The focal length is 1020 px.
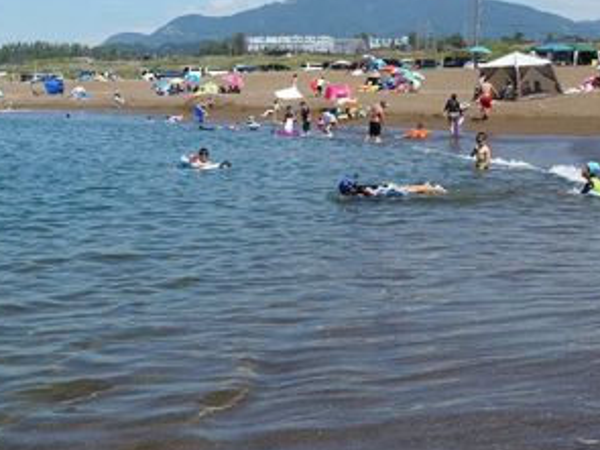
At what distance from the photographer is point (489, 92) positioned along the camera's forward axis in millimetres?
49331

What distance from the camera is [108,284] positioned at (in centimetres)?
1282

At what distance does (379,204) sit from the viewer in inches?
868

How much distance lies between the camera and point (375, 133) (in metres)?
43.2

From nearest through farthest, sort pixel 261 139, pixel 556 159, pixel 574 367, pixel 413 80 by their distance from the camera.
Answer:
pixel 574 367, pixel 556 159, pixel 261 139, pixel 413 80

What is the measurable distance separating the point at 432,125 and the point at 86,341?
1641 inches

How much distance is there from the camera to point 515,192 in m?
23.6

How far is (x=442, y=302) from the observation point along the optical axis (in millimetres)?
11261

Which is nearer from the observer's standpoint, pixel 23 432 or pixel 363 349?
pixel 23 432

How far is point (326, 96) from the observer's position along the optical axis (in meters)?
68.3

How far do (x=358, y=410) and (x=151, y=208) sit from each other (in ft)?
49.5

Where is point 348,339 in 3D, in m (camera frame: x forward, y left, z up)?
(9.60, -0.44, -1.05)

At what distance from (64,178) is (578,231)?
17070mm

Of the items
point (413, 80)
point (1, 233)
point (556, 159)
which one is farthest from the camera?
point (413, 80)

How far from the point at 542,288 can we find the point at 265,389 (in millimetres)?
5110

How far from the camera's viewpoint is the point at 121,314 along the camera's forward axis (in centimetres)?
1087

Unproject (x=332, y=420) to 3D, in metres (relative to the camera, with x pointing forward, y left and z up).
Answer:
(7.01, -0.21, -1.32)

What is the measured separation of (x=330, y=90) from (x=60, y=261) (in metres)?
55.0

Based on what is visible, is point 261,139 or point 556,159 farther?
point 261,139

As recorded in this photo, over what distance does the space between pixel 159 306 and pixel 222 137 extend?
123 feet

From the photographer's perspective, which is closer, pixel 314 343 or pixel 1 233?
pixel 314 343

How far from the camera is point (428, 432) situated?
6.72 metres

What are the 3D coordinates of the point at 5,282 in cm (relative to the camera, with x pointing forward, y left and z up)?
(1286, 380, -74)
